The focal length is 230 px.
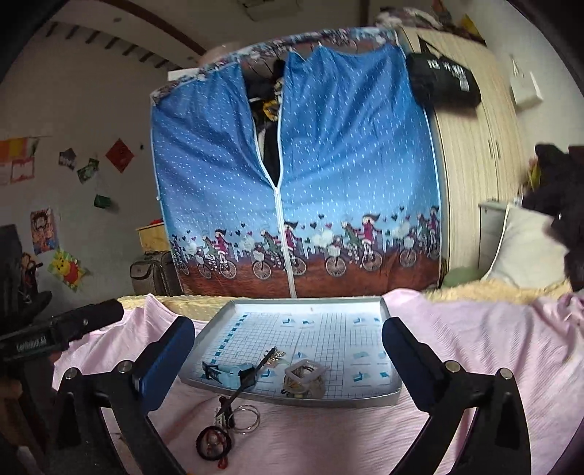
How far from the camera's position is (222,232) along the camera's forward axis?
1122 millimetres

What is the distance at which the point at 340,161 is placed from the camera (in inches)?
35.54

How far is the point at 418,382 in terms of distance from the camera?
0.210ft

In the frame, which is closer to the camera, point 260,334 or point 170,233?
point 260,334

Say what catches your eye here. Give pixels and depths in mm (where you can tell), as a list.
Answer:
- black hair tie (214, 443)
- shallow grey tray (386, 398): 217 mm
- thin black stick (242, 387): 270 mm

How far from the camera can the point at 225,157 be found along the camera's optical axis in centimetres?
102.7

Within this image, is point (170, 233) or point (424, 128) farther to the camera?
point (170, 233)

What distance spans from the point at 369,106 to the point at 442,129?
39.9 cm

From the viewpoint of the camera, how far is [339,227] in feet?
3.166

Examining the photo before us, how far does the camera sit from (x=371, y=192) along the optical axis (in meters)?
0.892

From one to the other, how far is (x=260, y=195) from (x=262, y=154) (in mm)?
209

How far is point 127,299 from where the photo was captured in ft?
2.098

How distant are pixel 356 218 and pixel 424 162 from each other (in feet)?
1.416

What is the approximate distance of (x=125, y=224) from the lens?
197.7 cm

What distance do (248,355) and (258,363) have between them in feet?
0.099

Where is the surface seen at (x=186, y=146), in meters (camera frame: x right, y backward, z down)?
(-0.574, -1.066, -0.611)

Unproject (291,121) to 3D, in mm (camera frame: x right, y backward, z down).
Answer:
(12, -897, -610)
